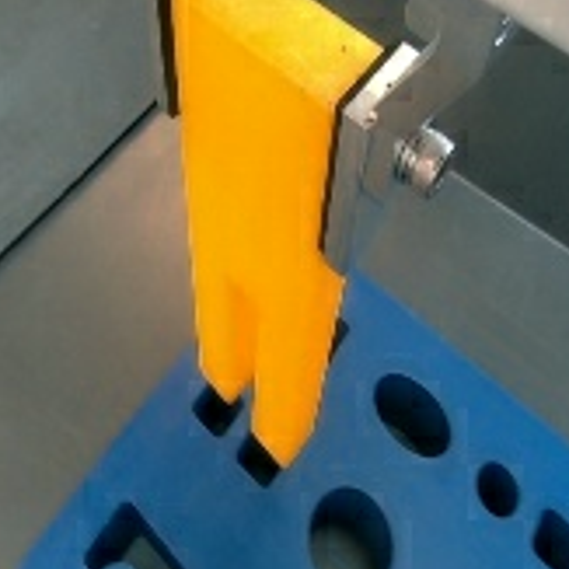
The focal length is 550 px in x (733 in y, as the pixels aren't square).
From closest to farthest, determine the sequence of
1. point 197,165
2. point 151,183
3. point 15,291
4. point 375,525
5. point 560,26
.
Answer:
point 560,26
point 197,165
point 375,525
point 15,291
point 151,183

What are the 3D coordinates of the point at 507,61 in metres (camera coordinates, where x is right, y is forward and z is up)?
(0.162, 0.409, 0.123)

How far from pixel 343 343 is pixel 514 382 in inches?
5.23

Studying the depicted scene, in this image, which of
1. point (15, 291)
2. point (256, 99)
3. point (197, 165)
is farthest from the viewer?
point (15, 291)

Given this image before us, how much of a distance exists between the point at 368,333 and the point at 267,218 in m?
0.201

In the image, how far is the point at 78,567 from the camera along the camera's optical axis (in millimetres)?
263

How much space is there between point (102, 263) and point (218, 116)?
29.0cm

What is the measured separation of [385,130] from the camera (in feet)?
0.348

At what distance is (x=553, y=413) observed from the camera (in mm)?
375

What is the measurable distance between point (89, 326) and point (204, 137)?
0.264m

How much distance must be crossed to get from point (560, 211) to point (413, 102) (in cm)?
37.2

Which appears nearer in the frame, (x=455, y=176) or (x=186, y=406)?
(x=186, y=406)

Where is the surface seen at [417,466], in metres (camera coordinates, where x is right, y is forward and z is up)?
(0.070, 0.300, -0.073)

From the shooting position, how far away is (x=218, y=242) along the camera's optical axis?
16.6 cm

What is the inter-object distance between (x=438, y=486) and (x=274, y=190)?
205mm

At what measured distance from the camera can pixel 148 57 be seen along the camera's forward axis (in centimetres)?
47.1

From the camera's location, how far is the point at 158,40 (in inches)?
5.18

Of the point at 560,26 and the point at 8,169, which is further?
the point at 8,169

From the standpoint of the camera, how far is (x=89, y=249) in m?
0.403

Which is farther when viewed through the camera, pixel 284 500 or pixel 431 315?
pixel 431 315

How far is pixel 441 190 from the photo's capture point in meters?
0.453

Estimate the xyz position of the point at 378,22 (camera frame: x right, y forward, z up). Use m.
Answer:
(0.080, 0.468, 0.168)

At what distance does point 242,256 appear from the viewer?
161 millimetres
